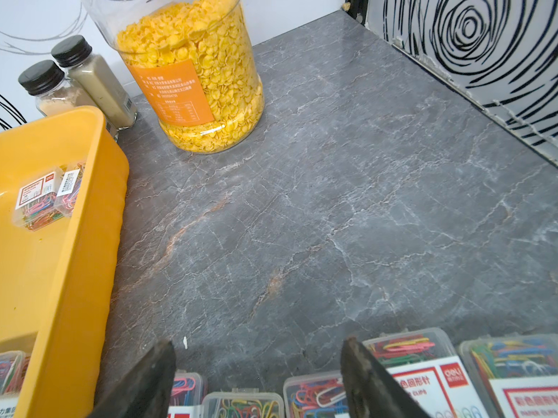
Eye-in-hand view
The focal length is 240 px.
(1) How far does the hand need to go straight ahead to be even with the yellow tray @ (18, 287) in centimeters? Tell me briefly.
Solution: 12.8 cm along the approach axis.
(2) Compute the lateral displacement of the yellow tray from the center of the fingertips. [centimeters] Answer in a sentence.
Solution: It's 25.2 cm to the left.
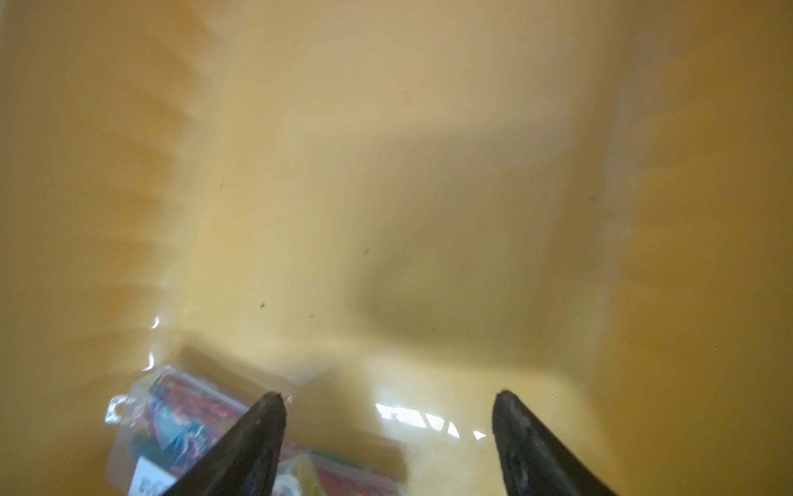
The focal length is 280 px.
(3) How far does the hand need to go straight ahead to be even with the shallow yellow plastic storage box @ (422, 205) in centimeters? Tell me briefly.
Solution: 6.4 cm along the approach axis.
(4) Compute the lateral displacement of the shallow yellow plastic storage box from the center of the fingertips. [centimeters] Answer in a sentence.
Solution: It's 1.5 cm to the right.
